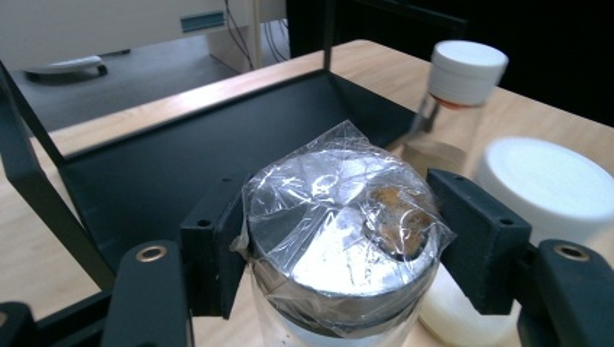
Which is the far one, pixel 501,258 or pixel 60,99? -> pixel 60,99
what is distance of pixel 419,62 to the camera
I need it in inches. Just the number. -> 24.9
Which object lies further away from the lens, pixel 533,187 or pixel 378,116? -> pixel 378,116
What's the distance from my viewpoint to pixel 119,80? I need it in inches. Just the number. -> 75.7
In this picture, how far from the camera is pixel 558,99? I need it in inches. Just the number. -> 24.5
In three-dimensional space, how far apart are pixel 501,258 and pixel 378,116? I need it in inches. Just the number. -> 14.7
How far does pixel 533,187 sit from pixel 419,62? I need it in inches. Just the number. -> 22.0
